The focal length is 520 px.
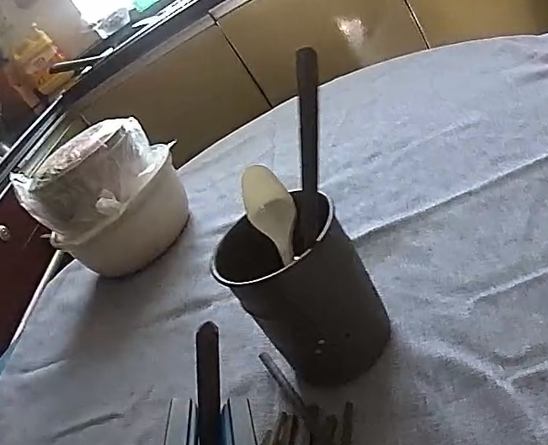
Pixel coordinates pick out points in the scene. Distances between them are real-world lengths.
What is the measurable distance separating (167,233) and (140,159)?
0.302 feet

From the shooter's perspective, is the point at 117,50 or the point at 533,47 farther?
the point at 117,50

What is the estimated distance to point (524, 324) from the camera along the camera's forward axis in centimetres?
28.1

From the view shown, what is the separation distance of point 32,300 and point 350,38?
3.008 feet

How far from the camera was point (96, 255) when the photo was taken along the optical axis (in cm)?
56.2

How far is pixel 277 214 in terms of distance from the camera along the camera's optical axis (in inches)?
12.74

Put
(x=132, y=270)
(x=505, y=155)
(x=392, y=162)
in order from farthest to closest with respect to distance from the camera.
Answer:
(x=132, y=270), (x=392, y=162), (x=505, y=155)

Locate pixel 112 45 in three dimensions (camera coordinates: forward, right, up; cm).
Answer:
(156.5, -50.9, 59.2)

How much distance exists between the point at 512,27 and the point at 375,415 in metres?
1.214

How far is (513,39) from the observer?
56.4 centimetres

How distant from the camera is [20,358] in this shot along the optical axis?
574 millimetres

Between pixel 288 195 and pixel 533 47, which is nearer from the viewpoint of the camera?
pixel 288 195

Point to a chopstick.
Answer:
(307,138)

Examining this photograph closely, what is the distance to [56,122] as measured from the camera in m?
1.139

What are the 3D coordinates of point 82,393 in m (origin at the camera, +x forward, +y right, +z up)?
(0.456, -0.183, -0.164)

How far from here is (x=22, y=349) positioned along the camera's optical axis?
0.593 metres

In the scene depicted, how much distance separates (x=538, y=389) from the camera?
0.243 m

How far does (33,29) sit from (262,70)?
0.967 m
